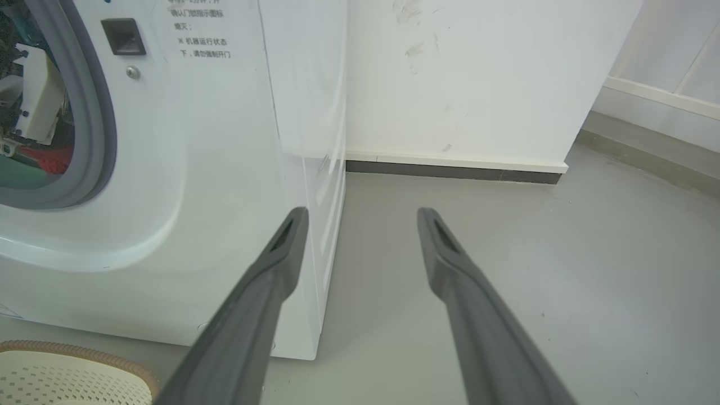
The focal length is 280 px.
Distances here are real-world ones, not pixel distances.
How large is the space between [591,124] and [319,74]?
1347mm

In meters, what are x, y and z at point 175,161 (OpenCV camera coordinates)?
(-0.154, -0.031, 0.230)

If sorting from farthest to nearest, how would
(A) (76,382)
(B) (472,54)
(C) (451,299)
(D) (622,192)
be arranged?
(D) (622,192), (B) (472,54), (A) (76,382), (C) (451,299)

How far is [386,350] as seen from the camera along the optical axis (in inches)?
19.31

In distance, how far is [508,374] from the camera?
0.056 meters

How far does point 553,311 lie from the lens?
55.6 cm

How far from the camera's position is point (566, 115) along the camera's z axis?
29.91 inches

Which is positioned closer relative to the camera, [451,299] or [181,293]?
[451,299]

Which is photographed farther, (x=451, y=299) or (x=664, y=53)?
(x=664, y=53)

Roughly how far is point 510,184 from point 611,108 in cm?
76.9

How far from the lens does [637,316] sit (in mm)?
549

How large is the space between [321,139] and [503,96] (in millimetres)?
618

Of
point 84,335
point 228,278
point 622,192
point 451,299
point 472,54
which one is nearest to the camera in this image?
point 451,299

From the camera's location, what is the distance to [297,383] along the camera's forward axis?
0.443 m

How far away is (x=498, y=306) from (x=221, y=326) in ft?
0.220

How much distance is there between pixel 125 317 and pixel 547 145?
1061mm

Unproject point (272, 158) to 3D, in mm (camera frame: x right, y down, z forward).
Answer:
(-63, -29, 203)

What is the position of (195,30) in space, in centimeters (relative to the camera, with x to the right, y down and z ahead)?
(-9.1, -9.4, 15.2)

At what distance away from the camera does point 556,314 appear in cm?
55.1

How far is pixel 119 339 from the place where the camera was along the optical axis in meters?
0.472

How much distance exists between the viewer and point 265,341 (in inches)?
2.69

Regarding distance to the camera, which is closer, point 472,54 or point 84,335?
point 84,335

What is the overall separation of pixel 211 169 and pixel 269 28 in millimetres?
111
